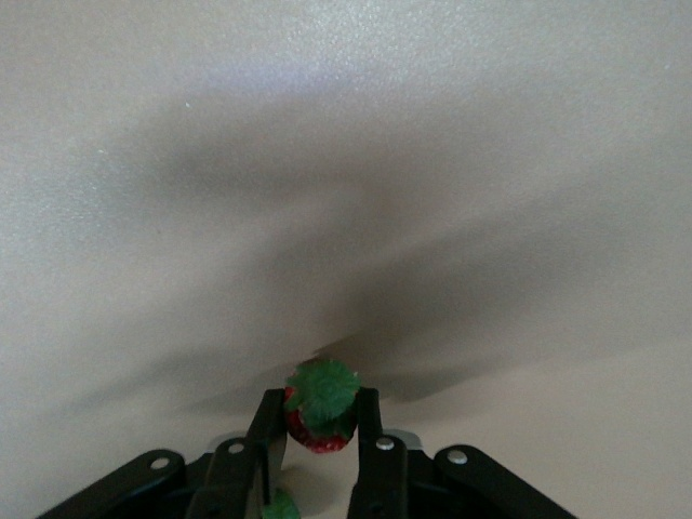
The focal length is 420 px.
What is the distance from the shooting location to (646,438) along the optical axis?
0.590ft

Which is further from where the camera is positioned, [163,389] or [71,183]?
[163,389]

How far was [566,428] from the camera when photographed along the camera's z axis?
0.581 ft

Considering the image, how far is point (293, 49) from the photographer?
0.402 ft

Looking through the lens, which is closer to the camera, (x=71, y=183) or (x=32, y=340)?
(x=71, y=183)

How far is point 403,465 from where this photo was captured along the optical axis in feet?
0.354

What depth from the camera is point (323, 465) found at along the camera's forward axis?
18.8cm

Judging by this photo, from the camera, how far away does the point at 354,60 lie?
0.123 metres

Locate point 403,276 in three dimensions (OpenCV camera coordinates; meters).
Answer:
(0.020, 0.005, 0.150)

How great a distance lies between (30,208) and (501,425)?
19.7 centimetres

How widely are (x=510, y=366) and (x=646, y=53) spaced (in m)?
0.114

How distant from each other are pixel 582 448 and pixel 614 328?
61 millimetres

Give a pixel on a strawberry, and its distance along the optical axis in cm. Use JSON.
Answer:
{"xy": [321, 409], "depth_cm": 14.9}

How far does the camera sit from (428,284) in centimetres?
15.2

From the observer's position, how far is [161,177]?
0.137 m

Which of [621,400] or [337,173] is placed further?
[621,400]

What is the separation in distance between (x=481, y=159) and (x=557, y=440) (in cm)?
12.9

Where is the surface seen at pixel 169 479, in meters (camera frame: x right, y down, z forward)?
(-0.045, 0.055, 0.105)
